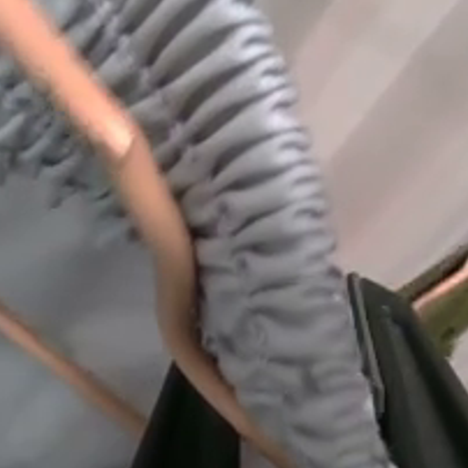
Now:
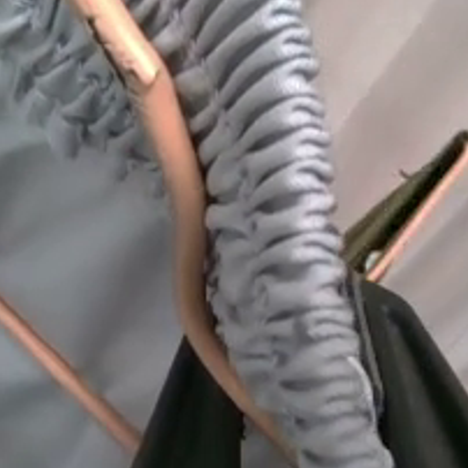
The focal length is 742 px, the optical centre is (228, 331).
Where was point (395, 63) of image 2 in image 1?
[460, 14]
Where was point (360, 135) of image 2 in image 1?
[417, 93]
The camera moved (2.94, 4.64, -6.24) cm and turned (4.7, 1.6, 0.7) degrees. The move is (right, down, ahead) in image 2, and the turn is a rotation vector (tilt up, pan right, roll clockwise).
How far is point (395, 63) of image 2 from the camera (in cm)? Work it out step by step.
Match in image 1: (460, 14)
Lens distortion: too large to triangulate
Estimated depth: about 100.1 cm
